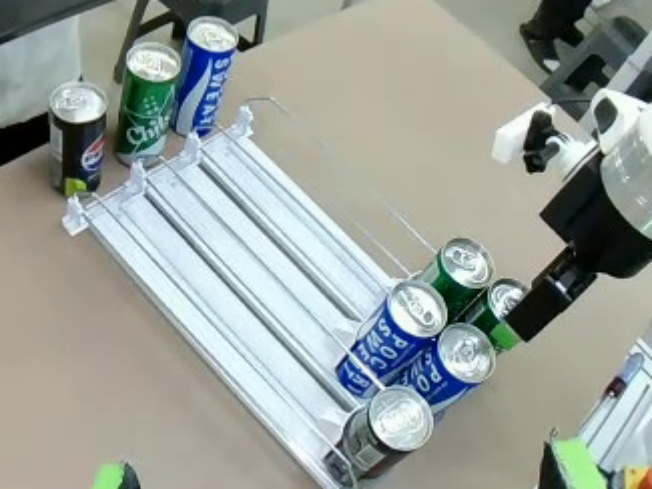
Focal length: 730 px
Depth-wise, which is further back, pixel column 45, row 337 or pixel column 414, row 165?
Pixel column 414, row 165.
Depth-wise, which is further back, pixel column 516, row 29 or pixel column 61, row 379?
Pixel column 516, row 29.
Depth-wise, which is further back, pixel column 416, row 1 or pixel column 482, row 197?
Pixel column 416, row 1.
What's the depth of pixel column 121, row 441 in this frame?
58.1 cm.
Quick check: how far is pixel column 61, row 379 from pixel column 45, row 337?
4.3 cm.
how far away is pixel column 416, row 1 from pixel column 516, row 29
193.3 cm.
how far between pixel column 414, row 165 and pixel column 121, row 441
48.4 cm.
